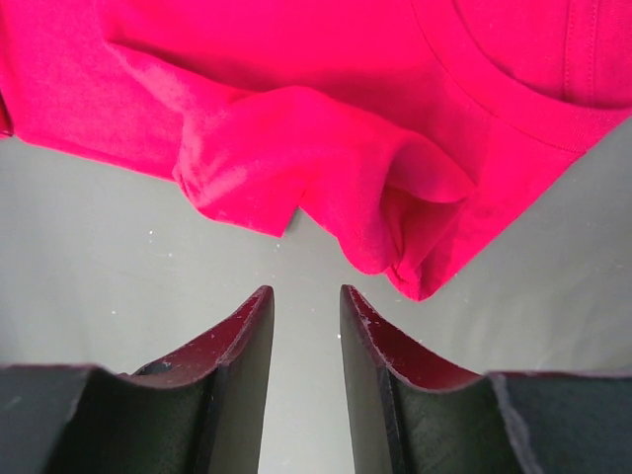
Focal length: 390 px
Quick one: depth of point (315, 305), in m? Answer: 0.237 metres.
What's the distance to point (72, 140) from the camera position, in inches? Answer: Somewhere near 10.7 inches.
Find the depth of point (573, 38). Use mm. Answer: Close to 148 millimetres.
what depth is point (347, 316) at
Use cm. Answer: Close to 12.4 centimetres.
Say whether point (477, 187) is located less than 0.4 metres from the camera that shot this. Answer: Yes
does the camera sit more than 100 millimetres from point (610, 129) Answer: Yes
